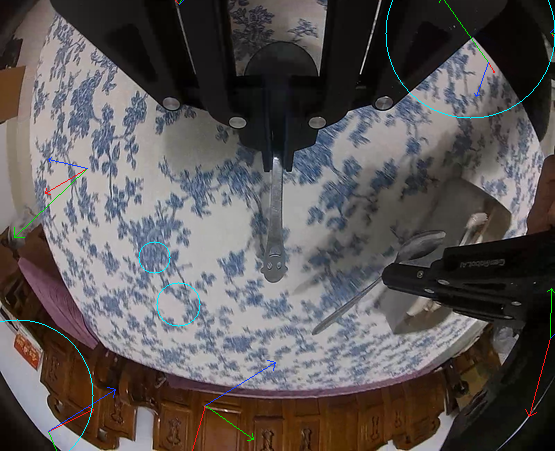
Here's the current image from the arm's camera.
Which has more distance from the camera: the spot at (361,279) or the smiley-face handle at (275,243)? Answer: spot at (361,279)
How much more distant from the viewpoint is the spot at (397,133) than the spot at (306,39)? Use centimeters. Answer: 3.7
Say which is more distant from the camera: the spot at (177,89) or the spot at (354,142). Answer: spot at (354,142)
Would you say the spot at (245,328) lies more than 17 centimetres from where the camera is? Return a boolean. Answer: true
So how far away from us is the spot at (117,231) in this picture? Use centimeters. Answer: 19.0
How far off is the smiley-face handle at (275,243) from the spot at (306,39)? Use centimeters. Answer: 15.7
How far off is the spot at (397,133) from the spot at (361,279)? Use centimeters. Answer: 16.7
